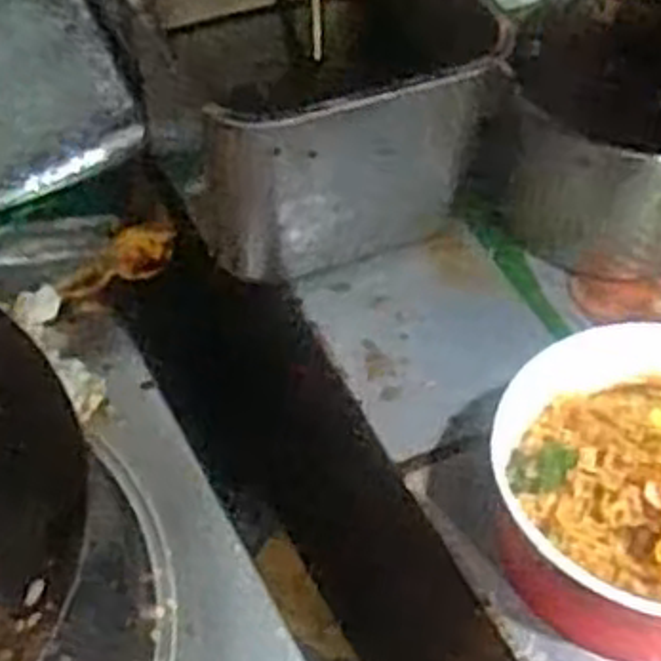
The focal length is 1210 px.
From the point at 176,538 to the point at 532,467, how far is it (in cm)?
23.6

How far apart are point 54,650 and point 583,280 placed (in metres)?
0.357

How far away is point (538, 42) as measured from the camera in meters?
0.734

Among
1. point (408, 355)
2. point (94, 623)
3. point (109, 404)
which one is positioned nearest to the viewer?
point (94, 623)

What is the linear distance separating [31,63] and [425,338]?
1.212 ft

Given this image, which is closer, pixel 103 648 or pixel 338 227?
pixel 103 648

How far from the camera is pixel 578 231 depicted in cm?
69.9

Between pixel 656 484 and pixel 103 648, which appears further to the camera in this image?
pixel 103 648

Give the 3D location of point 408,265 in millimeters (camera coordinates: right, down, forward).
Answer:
(45, -37, 704)

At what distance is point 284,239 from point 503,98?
0.464 ft

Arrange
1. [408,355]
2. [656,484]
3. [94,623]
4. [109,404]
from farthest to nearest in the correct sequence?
[109,404]
[408,355]
[94,623]
[656,484]

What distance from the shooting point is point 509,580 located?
1.850 ft

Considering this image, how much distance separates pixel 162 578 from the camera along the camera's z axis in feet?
2.237

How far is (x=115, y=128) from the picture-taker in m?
0.799

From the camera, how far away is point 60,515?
0.582m

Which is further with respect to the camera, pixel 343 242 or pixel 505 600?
pixel 343 242

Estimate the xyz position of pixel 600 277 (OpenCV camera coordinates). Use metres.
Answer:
(0.156, -0.030, 0.701)

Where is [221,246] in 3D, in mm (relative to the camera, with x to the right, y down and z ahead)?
(-61, -47, 697)

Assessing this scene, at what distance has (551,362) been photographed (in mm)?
590

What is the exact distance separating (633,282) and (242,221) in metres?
0.225

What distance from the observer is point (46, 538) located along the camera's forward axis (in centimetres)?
57.9

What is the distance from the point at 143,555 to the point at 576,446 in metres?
0.268

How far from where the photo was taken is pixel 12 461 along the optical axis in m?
0.629
